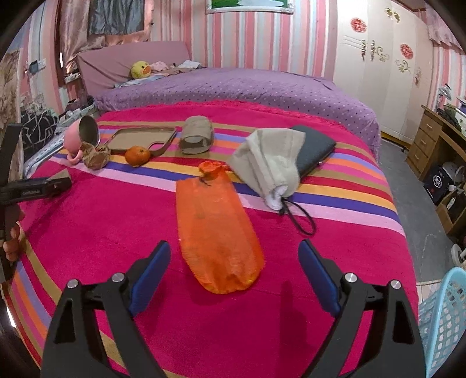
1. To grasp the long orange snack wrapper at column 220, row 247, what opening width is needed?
~65 mm.
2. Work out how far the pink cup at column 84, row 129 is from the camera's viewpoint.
~269 mm.
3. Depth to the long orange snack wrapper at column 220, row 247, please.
~136 mm.
